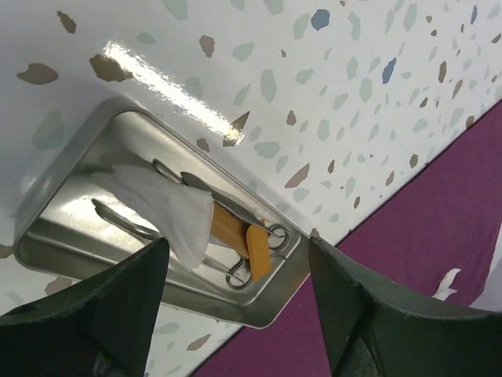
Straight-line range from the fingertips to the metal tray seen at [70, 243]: 0.10 meters.
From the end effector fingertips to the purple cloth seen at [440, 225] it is 0.41 meters.
